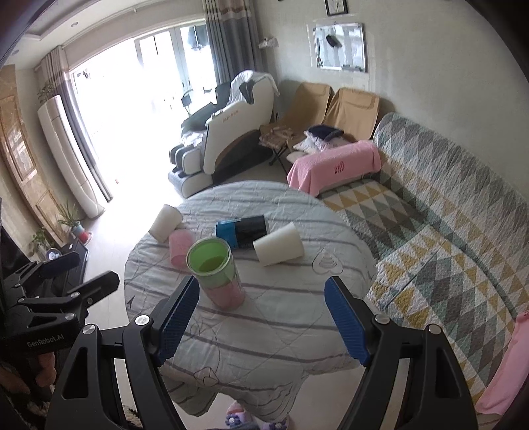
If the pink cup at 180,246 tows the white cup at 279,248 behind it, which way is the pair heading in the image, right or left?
Left
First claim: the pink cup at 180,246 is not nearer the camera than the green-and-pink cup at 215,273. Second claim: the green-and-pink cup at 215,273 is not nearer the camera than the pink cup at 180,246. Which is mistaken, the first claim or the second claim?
The second claim
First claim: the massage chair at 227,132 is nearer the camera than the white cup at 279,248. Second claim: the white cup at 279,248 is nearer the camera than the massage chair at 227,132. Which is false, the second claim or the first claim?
The first claim
